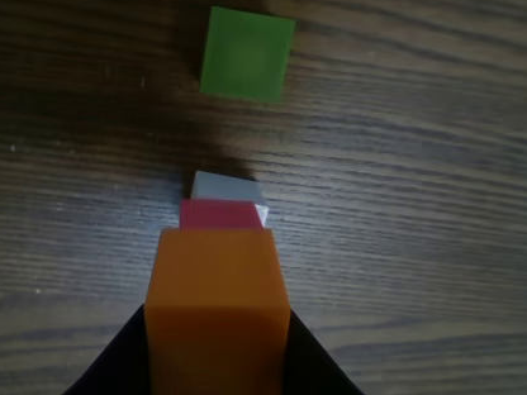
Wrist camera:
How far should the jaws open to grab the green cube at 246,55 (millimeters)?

roughly 26 mm

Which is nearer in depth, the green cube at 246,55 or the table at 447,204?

The green cube is the nearer one.

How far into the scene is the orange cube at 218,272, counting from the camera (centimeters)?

Estimated at 8.1 cm.

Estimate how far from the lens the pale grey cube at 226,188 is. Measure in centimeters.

15.7 cm from the camera.

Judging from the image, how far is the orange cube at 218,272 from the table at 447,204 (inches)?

It comes to 5.5 in.

